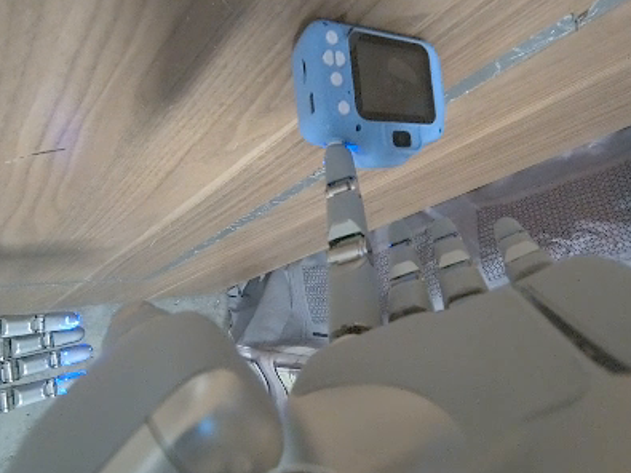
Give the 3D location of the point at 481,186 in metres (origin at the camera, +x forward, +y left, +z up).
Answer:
(0.486, -0.240, 0.066)

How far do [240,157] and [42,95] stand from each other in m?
0.123

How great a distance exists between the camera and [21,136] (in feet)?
0.734

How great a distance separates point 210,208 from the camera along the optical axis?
1.263 ft

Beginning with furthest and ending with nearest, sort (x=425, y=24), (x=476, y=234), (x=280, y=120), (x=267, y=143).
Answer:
(x=476, y=234) → (x=267, y=143) → (x=280, y=120) → (x=425, y=24)

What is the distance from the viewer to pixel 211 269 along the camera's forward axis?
26.76 inches

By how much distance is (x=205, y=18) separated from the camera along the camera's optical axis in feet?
0.536

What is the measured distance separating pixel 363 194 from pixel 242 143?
195 millimetres

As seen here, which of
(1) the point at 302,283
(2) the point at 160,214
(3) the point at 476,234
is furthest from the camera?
(1) the point at 302,283

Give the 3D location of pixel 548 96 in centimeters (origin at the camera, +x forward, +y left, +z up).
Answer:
(27.7, -19.6, 10.8)

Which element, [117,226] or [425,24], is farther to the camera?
[117,226]

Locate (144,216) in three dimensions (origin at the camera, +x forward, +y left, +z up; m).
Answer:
(0.375, 0.167, 0.018)

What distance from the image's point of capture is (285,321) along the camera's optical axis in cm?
78.3

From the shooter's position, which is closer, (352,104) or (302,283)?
(352,104)

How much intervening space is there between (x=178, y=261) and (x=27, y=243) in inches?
7.94

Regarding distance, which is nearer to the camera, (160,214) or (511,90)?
(511,90)

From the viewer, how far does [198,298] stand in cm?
94.8

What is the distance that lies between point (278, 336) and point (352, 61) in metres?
0.681

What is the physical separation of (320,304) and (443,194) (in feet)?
1.114

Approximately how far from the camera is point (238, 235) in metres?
0.498

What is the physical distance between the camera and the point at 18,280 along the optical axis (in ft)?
1.641

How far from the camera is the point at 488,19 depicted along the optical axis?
18.6cm

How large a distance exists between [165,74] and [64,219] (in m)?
0.223
